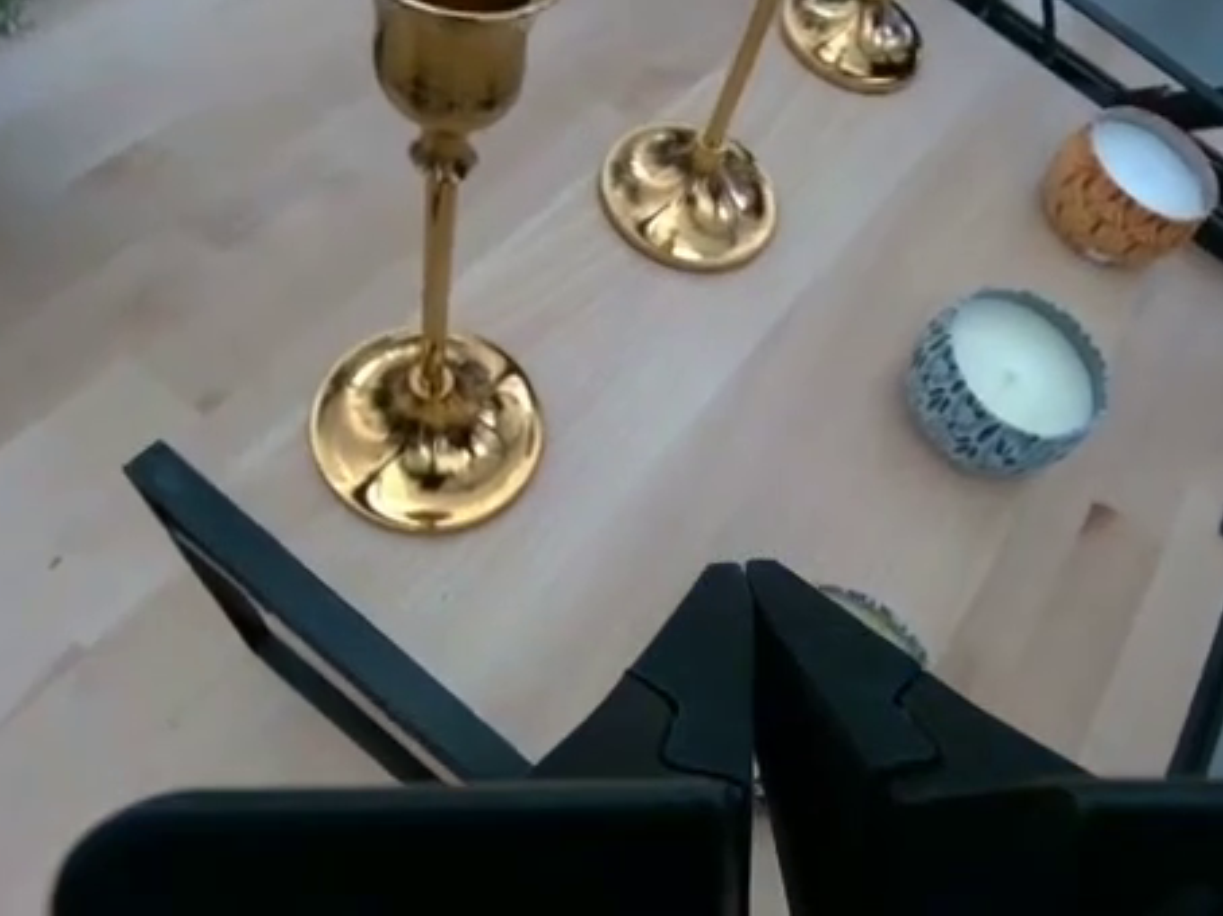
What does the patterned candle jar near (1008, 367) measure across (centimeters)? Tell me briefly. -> It's about 6.0 centimeters across.
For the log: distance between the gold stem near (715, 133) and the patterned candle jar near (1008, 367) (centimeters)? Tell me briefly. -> Just about 12.7 centimeters.
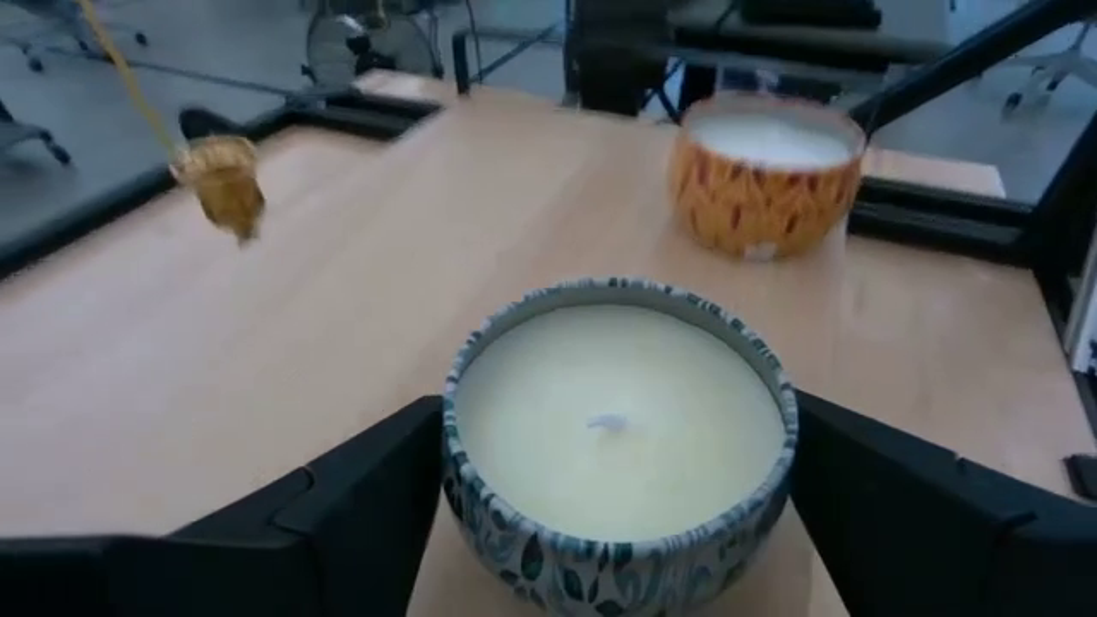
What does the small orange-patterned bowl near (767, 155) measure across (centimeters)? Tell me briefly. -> It's about 6.1 centimeters across.
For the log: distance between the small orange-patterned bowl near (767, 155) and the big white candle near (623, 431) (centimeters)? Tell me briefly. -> Just about 12.5 centimeters.
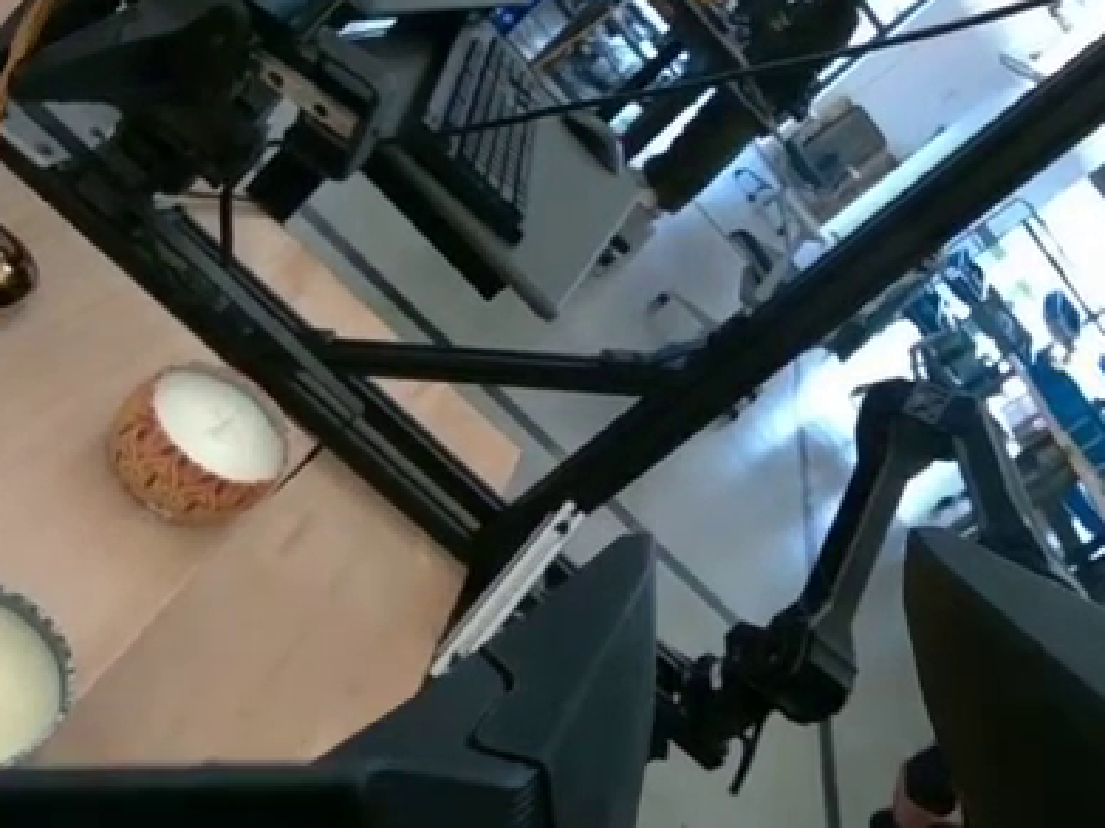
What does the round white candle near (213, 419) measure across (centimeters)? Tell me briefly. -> It's about 5.7 centimeters across.
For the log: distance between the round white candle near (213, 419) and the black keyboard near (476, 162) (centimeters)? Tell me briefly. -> Just about 62.0 centimeters.
